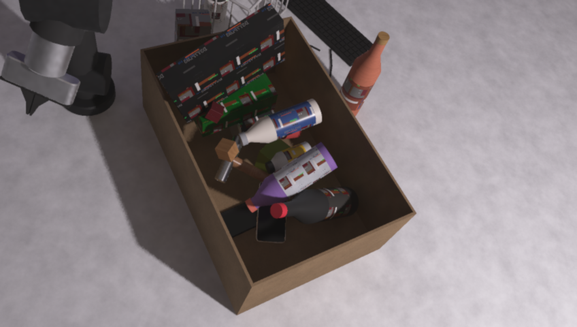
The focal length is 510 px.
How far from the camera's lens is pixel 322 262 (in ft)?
3.497

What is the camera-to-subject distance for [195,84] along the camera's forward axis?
3.472 ft

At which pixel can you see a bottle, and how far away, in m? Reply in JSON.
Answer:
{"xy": [283, 123], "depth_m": 1.144}

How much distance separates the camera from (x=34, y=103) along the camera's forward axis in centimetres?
88.0

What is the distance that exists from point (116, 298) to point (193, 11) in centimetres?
73.4

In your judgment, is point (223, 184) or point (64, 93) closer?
point (64, 93)

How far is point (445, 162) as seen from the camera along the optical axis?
146.9cm

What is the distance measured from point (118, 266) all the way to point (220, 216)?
30.0cm

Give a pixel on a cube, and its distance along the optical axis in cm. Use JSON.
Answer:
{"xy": [214, 112], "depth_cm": 116.3}

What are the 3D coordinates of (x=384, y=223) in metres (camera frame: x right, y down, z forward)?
(0.230, 0.143, 1.216)

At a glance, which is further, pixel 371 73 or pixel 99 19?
pixel 371 73

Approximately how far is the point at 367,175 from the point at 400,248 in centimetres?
22.8

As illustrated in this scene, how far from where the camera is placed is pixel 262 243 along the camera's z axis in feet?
4.001

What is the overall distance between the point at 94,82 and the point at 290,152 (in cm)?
49.4

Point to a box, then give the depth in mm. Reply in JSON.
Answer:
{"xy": [225, 63], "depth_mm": 1061}

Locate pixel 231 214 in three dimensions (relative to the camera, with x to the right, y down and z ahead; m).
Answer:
(-0.138, 0.125, 1.230)

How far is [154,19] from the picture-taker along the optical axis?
4.916 ft

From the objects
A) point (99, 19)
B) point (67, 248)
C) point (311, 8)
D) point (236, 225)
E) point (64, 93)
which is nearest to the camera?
point (99, 19)

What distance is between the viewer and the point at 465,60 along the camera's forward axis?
170.3 centimetres

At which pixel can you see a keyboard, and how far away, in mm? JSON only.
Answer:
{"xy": [331, 28], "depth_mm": 1621}

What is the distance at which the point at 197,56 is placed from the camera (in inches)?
41.01
